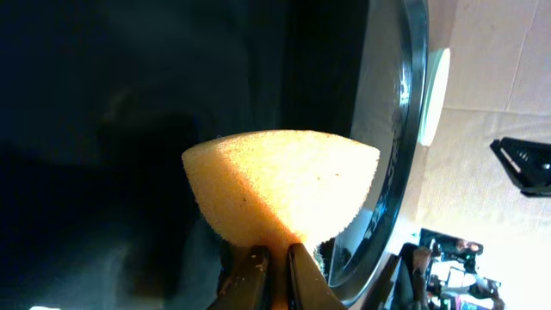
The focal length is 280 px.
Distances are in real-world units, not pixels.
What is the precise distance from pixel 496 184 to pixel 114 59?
3.394 feet

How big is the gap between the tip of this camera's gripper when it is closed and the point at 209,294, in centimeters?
6.4

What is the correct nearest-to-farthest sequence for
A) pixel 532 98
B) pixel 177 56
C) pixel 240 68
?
pixel 177 56 → pixel 240 68 → pixel 532 98

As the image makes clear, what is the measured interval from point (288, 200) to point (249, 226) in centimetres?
1.5

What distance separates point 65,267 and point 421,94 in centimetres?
47.2

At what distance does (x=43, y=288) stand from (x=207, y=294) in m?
0.073

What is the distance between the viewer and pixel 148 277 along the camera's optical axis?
10.6 centimetres

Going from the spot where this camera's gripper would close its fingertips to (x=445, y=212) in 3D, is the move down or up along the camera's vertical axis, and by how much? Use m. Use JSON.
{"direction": "down", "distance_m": 0.152}

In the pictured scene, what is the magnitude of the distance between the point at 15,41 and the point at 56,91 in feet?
0.042

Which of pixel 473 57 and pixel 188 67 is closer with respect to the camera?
pixel 188 67

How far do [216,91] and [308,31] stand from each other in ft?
0.182

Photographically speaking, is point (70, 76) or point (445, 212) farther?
point (445, 212)

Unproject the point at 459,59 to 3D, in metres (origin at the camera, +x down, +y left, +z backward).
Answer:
(-0.278, -0.526, -0.801)

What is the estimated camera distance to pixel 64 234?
80mm

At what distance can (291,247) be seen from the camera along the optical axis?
8.7 centimetres

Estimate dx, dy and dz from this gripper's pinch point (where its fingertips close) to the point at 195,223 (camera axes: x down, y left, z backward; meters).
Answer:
(-0.004, 0.035, -0.026)

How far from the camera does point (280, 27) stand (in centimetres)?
14.1

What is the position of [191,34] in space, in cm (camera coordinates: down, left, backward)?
(-4.5, 3.2, -10.2)

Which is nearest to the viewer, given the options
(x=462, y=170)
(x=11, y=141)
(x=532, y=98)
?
(x=11, y=141)

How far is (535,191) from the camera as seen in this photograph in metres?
0.424

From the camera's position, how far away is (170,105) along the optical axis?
0.100m

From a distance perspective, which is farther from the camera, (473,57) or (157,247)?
(473,57)

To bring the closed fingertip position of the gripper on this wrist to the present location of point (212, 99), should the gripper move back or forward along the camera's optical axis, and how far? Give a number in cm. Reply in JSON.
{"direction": "forward", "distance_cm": 2.0}

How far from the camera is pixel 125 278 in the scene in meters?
0.098

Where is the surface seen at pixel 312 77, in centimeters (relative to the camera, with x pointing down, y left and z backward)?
(-3.9, -1.7, -13.8)

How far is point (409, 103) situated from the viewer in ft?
1.454

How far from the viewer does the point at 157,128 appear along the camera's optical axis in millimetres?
98
